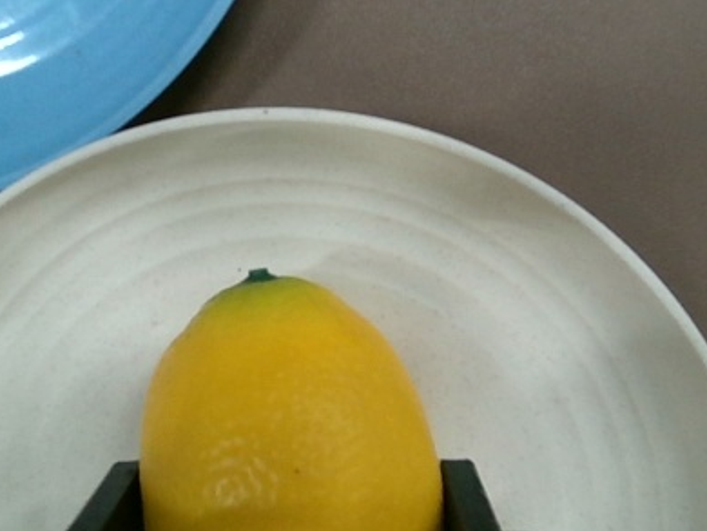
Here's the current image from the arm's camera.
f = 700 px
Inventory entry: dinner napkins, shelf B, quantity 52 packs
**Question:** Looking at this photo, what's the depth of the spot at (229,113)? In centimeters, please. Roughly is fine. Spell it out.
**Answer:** Fourteen centimetres

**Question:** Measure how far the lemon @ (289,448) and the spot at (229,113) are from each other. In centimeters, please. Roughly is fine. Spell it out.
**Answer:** Seven centimetres

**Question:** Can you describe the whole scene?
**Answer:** A yellow lemon with a greenish stem end sits between two dark gripper jaws, over an off-white plate with faint circular ridges. Part of a shiny blue dish shows in the top left corner. Both dishes rest on a plain brownish-grey surface.

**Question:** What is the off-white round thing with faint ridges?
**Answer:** A plate

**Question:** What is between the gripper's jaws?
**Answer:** A yellow lemon

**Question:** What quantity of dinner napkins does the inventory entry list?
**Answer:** The entry lists 52 packs of dinner napkins.

